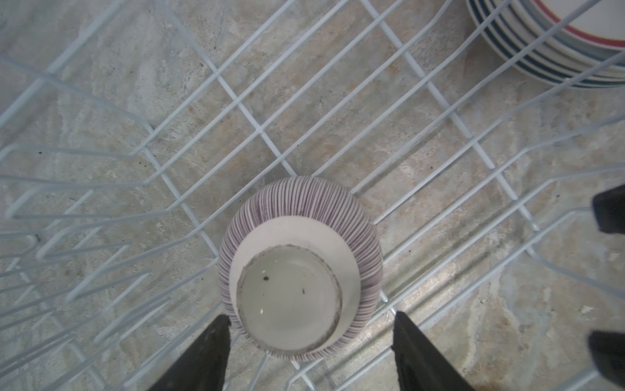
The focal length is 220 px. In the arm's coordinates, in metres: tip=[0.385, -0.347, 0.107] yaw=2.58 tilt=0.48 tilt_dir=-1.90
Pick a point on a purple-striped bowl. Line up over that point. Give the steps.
Purple-striped bowl: at (300, 253)
Going straight down, the gripper lands at: (307, 318)
Error right in the image ≈ -0.002 m
Error up in the image ≈ 0.028 m
Image right, in the arm's axes = (cos(yaw), sin(yaw)) = (cos(2.58), sin(2.58)) = (-0.846, 0.533)
Image up, in the arm's axes = (-sin(yaw), cos(yaw)) = (-0.533, -0.846)
Move = error right · image right + error up · image up = -0.002 · (-0.846, 0.533) + 0.028 · (-0.533, -0.846) = (-0.013, -0.025) m
Target = tip + move = (0.385, -0.347) + (-0.013, -0.025) = (0.372, -0.372) m
Distance to move = √((-0.013)² + (-0.025)²) = 0.028 m
Lined up before the move (within 0.02 m)? 0.028 ≥ 0.02, so no
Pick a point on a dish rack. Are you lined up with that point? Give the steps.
Dish rack: at (96, 292)
Going straight down, the gripper lands at: (307, 318)
Error right in the image ≈ -0.206 m
Error up in the image ≈ -0.029 m (measured parallel to the ground, though from here the point appears above the landing spot)
Image right, in the arm's axes = (cos(yaw), sin(yaw)) = (cos(2.58), sin(2.58)) = (-0.846, 0.533)
Image up, in the arm's axes = (-sin(yaw), cos(yaw)) = (-0.533, -0.846)
Move = error right · image right + error up · image up = -0.206 · (-0.846, 0.533) + (-0.029) · (-0.533, -0.846) = (0.190, -0.085) m
Target = tip + move = (0.385, -0.347) + (0.190, -0.085) = (0.575, -0.432) m
Distance to move = √(0.190² + (-0.085)²) = 0.208 m
Lined up (within 0.02 m)? 0.208 ≥ 0.02, so no
